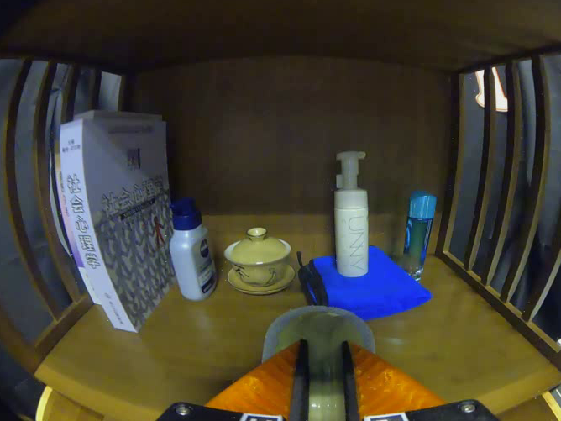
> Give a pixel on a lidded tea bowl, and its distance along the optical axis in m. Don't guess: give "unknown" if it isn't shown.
(259, 258), 0.303 metres
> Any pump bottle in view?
Yes
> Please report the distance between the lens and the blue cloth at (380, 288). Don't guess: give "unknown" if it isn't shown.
Around 0.288 metres
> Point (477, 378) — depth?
Around 0.148 metres
